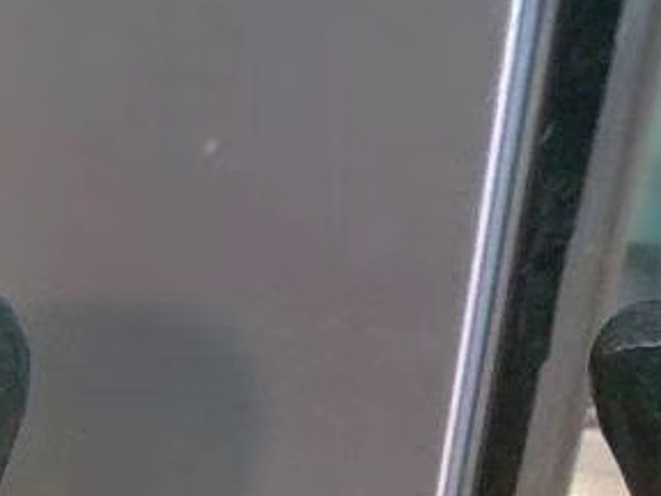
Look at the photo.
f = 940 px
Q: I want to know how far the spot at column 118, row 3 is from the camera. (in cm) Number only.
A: 23.2
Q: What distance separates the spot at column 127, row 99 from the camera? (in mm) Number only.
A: 242
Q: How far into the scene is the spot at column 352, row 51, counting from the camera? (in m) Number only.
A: 0.232
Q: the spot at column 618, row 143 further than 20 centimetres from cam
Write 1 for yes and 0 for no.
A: 1
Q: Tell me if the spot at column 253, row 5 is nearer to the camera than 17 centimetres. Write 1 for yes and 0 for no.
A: 0
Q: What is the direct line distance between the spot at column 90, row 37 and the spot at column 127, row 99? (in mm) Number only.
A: 18
